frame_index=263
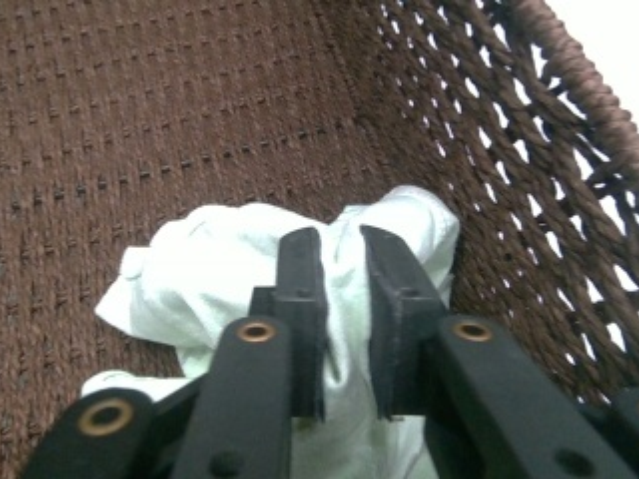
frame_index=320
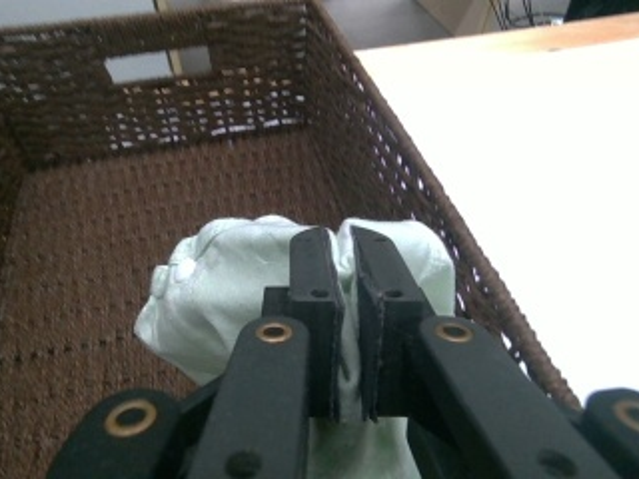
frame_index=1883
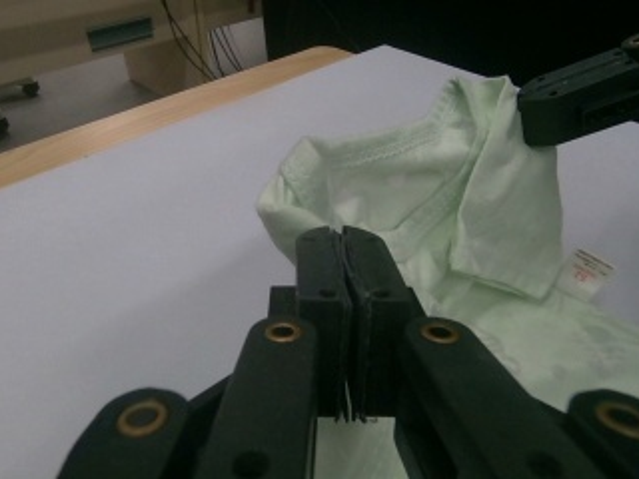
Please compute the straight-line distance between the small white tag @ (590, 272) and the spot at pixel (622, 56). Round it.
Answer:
14 cm
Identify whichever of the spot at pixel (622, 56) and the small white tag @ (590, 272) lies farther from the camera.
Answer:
the small white tag @ (590, 272)
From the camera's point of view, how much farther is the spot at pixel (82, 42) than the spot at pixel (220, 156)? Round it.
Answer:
89 cm
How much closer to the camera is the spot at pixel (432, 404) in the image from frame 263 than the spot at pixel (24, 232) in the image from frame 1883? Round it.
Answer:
19 cm
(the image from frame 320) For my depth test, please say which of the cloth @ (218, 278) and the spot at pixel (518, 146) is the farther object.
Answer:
the spot at pixel (518, 146)
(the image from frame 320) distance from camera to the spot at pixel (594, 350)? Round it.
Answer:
28 cm
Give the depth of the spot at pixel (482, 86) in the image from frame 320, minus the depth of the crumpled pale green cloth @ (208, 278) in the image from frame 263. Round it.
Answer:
37 cm
